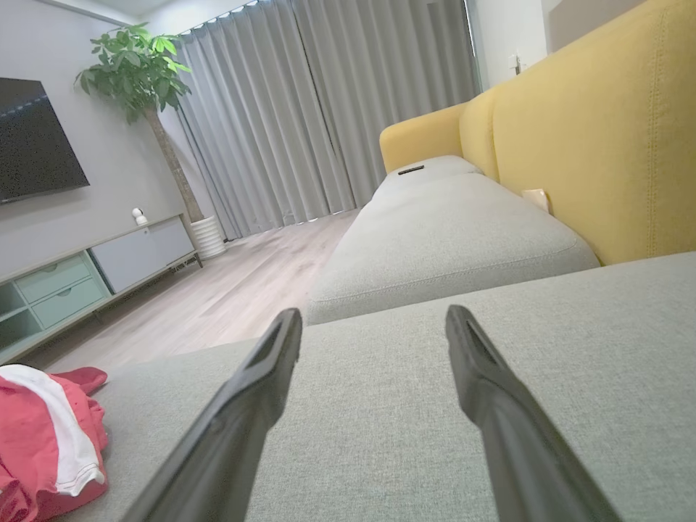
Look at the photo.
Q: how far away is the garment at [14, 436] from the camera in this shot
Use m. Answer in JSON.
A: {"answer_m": 0.31}
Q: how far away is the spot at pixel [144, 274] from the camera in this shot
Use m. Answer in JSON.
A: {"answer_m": 2.60}
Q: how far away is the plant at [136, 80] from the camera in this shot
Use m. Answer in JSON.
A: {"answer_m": 3.06}
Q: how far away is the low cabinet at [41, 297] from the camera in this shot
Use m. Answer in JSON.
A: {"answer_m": 1.92}
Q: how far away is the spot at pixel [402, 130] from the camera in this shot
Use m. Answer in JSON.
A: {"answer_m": 2.83}
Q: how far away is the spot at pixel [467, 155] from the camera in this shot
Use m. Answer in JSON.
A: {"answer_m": 2.27}
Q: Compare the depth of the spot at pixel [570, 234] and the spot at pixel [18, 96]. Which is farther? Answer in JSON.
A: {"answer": "spot at pixel [18, 96]"}
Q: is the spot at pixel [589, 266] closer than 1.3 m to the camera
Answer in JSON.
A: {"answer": true}
